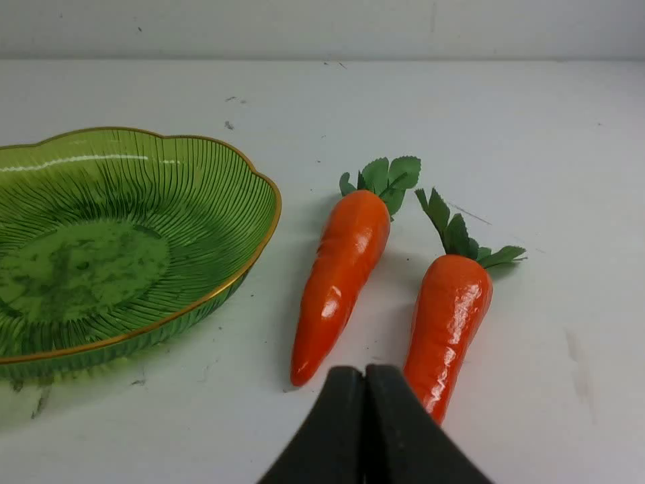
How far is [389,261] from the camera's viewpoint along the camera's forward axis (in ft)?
1.297

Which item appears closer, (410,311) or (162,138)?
(410,311)

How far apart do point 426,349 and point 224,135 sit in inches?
13.14

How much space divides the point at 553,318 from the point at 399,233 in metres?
0.121

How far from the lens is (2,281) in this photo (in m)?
0.371

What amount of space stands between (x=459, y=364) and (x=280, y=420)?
3.58 inches

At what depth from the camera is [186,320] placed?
1.000ft

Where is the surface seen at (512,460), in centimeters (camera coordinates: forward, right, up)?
(27.0, 8.6, -9.8)

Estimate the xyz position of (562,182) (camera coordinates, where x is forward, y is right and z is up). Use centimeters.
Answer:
(47.9, 19.1, 4.7)

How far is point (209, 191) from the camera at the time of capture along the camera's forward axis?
43.4cm

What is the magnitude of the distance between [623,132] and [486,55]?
0.242 m

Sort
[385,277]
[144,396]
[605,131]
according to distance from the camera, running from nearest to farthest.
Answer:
[144,396]
[385,277]
[605,131]

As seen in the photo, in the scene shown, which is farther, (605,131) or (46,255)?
(605,131)

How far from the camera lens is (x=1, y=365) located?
0.266m

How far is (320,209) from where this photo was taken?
450 mm

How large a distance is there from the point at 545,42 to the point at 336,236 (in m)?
0.517

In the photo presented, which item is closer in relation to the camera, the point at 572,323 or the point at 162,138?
the point at 572,323

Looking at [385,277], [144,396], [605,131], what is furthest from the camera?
[605,131]

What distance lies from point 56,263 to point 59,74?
0.387m

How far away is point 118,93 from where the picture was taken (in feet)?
2.117

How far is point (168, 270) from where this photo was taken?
1.248 feet

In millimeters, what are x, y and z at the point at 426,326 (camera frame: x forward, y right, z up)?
(305, 52, -43)

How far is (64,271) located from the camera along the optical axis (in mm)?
381
